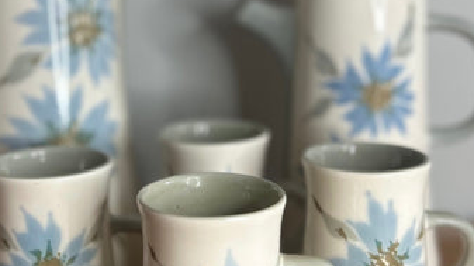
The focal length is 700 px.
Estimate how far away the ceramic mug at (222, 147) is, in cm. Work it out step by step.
Edge pixels: (159, 141), (269, 144)
Real size: about 7.9 cm
Size in pixels = sqrt((269 - 159)^2 + (144 - 141)^2) = 110 px
Distance = focal length * real size / size in pixels = 700 * 7.9 / 110 = 50.3 cm
